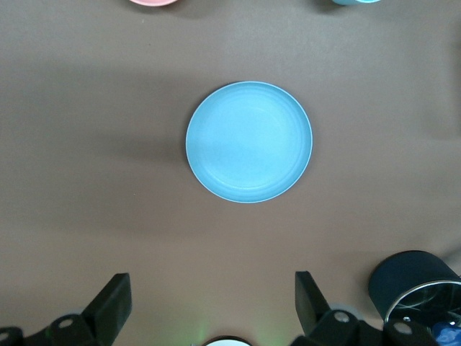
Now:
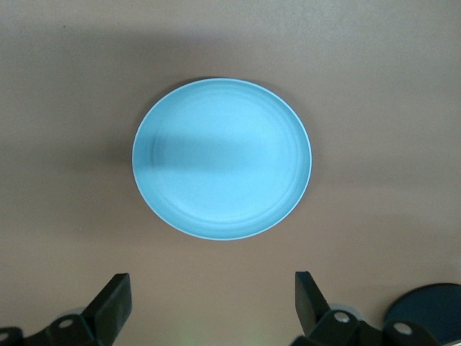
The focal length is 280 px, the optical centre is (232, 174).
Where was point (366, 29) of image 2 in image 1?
[349, 53]
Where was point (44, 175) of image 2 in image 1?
[115, 150]
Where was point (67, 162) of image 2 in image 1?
[133, 140]
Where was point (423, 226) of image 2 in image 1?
[396, 200]
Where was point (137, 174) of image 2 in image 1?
[186, 149]
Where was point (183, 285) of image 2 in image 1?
[208, 246]
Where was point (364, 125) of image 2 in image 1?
[349, 119]
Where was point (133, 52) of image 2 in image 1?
[192, 63]
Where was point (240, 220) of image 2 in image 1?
[258, 189]
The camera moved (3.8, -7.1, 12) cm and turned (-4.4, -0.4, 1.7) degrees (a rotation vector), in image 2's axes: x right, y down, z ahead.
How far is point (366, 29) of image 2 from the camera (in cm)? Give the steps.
In image 1: (349, 53)
Lens distortion: small
With the camera's turn undone = (349, 53) rotated by (4.4, 0.4, -1.7) degrees = (352, 22)
Shift in x = 352 - 366 = -14 px
Pixels from centre = 352 - 232 = 120 px
Depth = (focal length * move right - pixels from centre * move ahead) / shift = (280 * 3.8 - 120 * 12) / (-14) = (1064 - 1440) / (-14) = -376 / (-14) = 26.9 cm
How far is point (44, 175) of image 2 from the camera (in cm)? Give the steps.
In image 1: (115, 150)
Lens distortion: small
With the camera's turn undone = (115, 150) rotated by (4.4, 0.4, -1.7) degrees = (115, 132)
Shift in x = 115 - 44 = 71 px
Pixels from centre = 115 - 232 = -117 px
Depth = (focal length * move right - pixels from centre * move ahead) / shift = (280 * 3.8 - (-117) * 12) / 71 = (1064 - (-1404)) / 71 = 2468 / 71 = 34.8 cm
